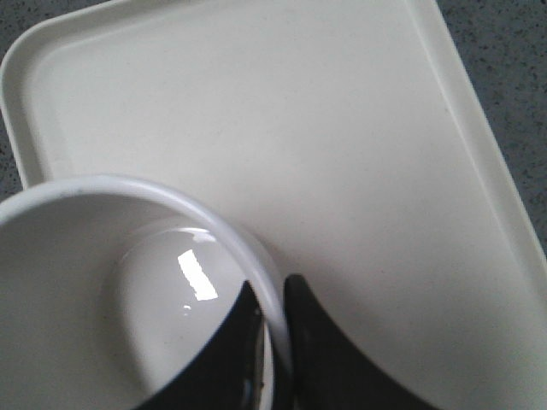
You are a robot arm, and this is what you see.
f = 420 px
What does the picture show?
A white cup-like container is seen from above over a cream rectangular tray on a dark speckled surface, with dark gripper fingers at its rim.

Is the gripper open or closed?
Closed on the rim

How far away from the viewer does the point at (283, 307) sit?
9.7 centimetres or so.

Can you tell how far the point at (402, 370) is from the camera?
It's about 20.3 centimetres away.

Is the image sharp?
No, it is somewhat soft, and the nearest rim and the dark gripper tips are blurry.

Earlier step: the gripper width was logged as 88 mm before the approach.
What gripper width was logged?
88 mm

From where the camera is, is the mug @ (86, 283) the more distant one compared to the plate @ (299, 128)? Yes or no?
No

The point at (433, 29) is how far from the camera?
The point at (433, 29) sits about 21.9 centimetres away.

